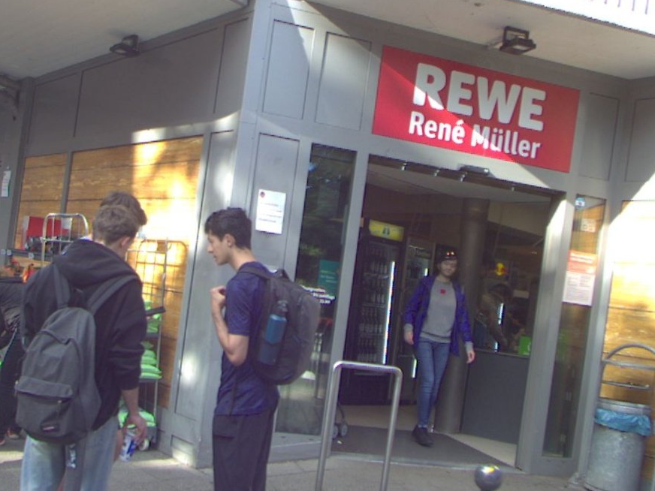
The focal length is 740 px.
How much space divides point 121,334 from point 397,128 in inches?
143

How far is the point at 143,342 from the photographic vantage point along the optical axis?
2863 millimetres

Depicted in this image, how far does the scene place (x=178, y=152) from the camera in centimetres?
612

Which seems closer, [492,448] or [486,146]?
[486,146]

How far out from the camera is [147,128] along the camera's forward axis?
6.48 m

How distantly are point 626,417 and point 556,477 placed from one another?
90 centimetres

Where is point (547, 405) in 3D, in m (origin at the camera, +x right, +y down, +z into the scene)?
(1.80, 1.29, 6.38)

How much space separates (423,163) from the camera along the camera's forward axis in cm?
604

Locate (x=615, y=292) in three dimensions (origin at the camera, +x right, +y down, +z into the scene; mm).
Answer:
(2367, 394, 6563)

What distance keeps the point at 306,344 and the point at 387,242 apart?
232 inches

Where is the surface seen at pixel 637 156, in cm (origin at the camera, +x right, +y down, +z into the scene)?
(254, -70, 664)

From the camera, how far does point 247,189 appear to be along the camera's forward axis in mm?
5518

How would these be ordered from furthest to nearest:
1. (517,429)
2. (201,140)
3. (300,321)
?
(517,429), (201,140), (300,321)

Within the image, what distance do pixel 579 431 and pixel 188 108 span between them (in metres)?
4.20

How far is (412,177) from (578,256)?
1.64m

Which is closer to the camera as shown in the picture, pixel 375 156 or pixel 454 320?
pixel 375 156

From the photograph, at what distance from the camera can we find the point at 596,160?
6629mm

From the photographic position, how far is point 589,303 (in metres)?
6.58

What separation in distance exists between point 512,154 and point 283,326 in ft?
12.3

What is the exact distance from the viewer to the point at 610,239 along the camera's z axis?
6.65 m

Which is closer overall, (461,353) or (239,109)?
(239,109)

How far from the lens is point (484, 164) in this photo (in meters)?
6.19

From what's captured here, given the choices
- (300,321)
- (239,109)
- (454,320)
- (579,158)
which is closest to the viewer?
(300,321)
